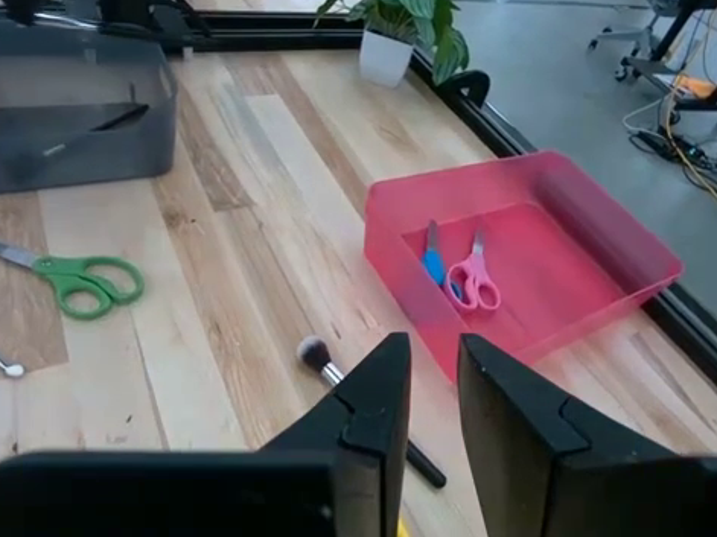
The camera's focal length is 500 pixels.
1. Relative to the green scissors, is the camera's pointing error a leftward one?
no
2. Pushing the green scissors leftward: does that bring it nearer the image centre?
no
